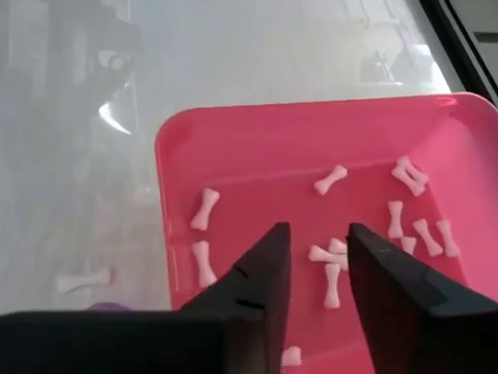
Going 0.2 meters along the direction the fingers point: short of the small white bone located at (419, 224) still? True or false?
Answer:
false
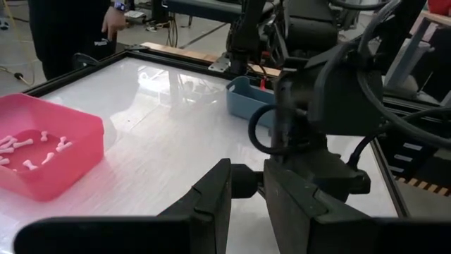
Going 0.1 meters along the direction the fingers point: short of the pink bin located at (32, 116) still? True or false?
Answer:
true
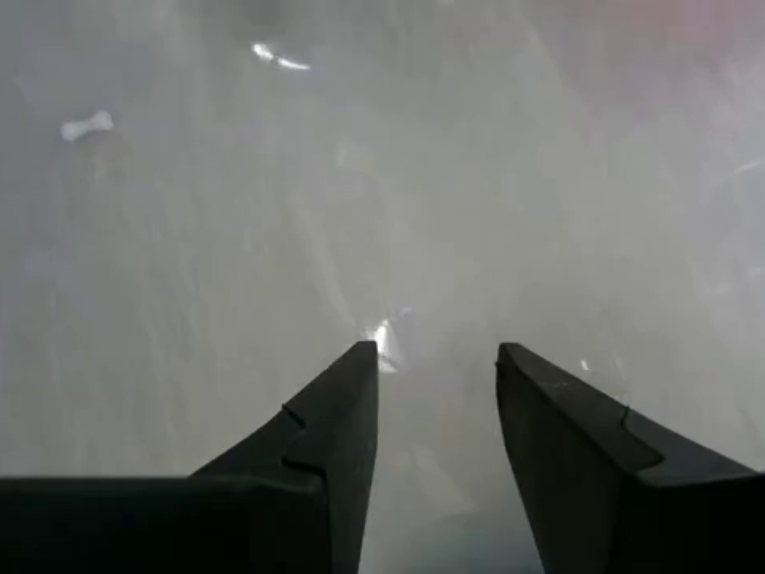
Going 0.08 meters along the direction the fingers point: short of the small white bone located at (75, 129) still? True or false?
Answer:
true
